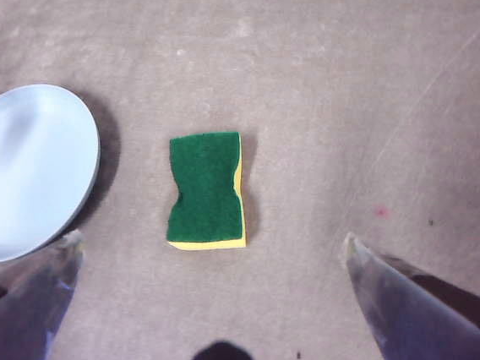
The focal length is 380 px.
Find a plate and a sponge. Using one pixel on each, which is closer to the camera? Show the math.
Plate: at (19, 167), depth ≈ 42.3 cm
Sponge: at (206, 220), depth ≈ 32.0 cm
Depths: 32.0 < 42.3
Closer: sponge
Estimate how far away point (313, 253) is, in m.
0.321
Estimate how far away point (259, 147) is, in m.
0.368
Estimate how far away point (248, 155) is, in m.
0.368
